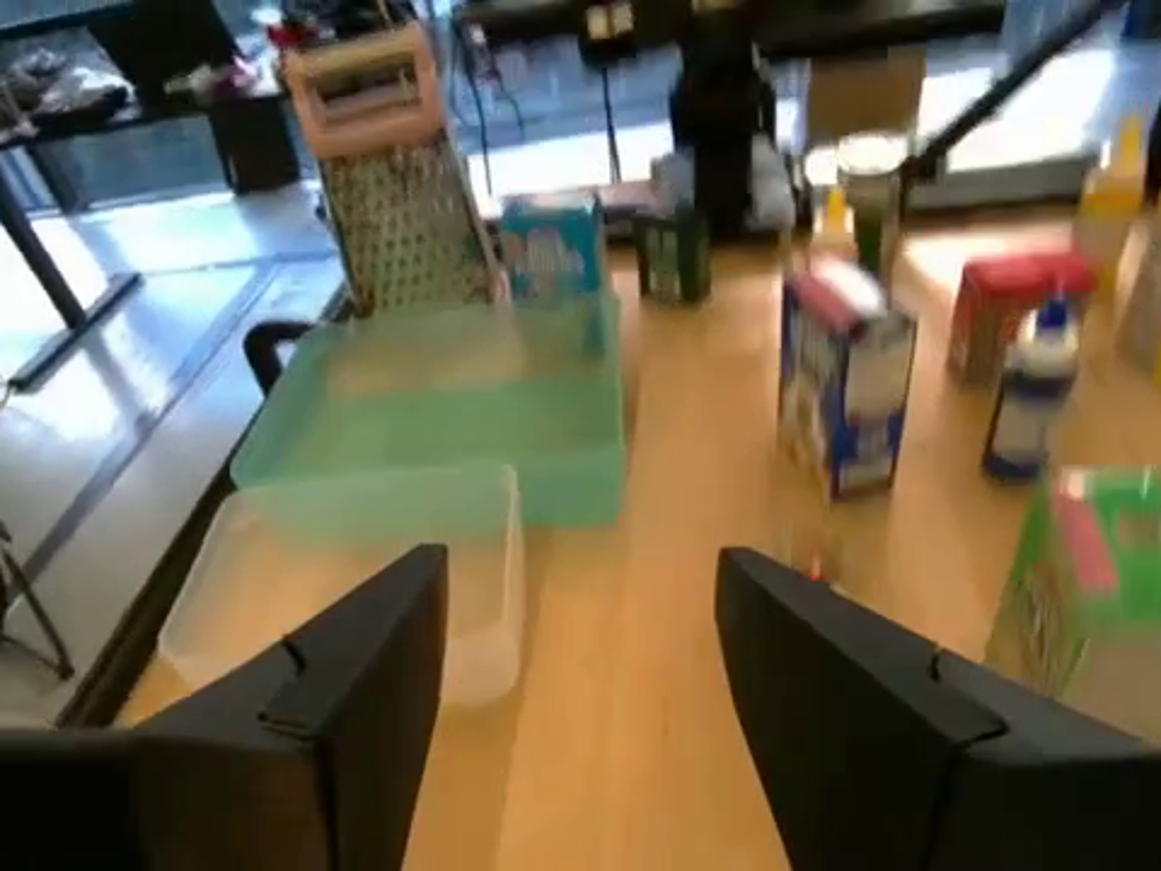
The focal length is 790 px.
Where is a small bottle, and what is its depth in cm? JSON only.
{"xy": [1046, 349], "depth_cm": 40.3}
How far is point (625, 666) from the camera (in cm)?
41.6
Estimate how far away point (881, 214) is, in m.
0.593
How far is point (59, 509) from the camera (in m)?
2.092
